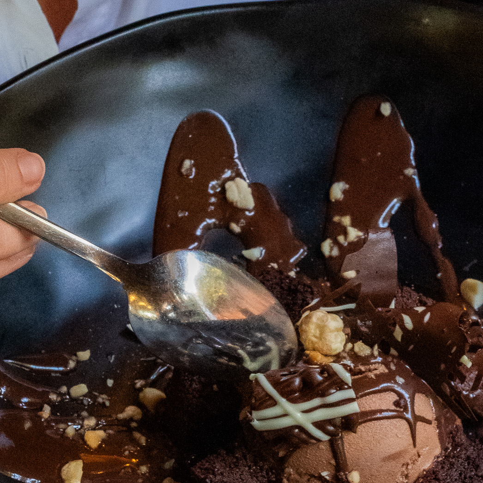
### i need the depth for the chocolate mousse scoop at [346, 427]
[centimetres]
40.0

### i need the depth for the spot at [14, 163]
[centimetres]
35.9

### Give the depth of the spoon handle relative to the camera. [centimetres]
38.7

